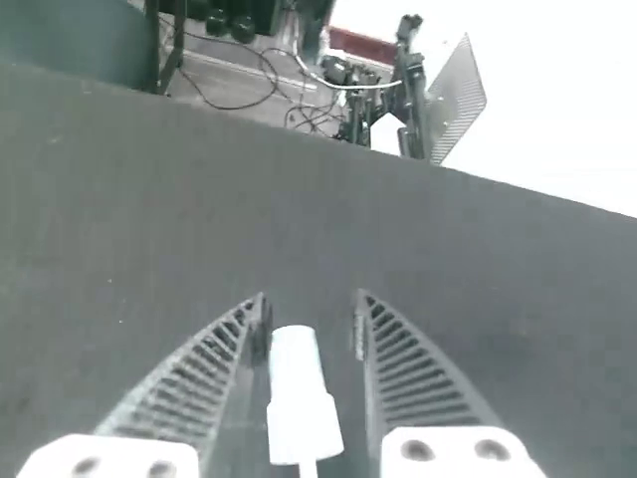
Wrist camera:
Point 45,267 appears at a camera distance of 16.9 cm.
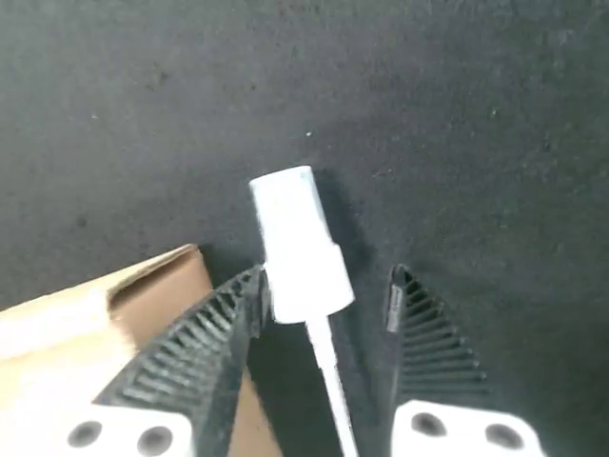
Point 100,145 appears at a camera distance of 16.4 cm.
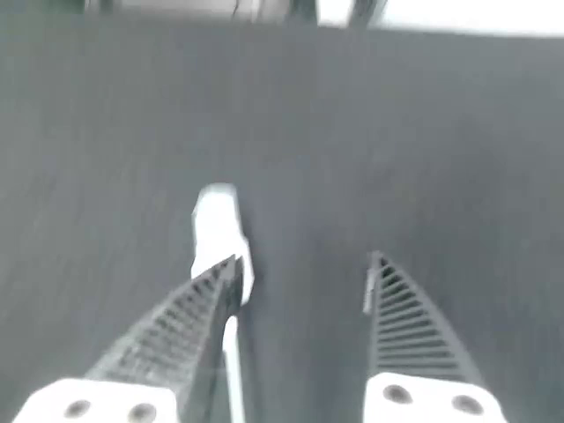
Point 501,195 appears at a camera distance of 20.5 cm.
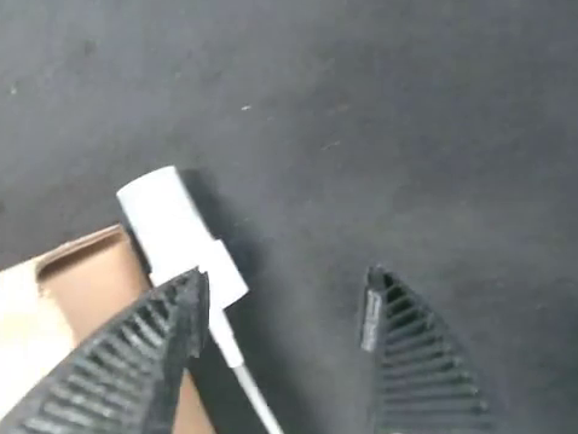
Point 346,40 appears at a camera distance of 16.0 cm.
